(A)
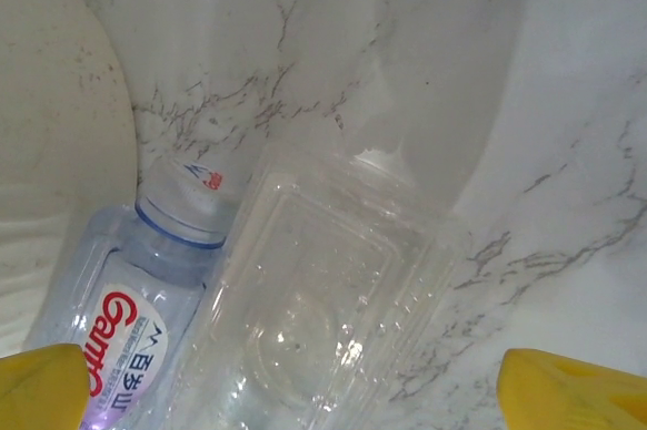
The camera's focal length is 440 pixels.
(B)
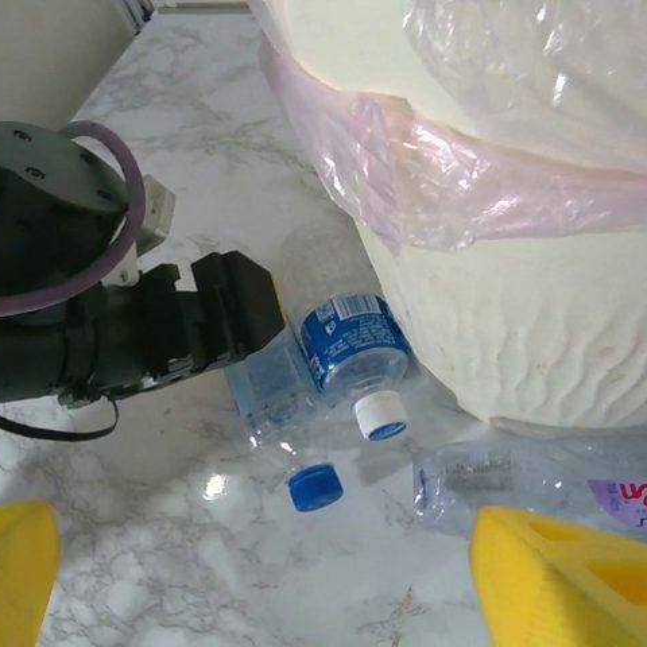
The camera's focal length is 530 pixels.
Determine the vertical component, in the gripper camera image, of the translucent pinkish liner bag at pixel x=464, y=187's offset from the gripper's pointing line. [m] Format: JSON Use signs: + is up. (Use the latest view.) {"up_m": 0.048}
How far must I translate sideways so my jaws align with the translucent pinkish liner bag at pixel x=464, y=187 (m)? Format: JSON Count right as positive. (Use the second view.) {"right_m": 0.051}
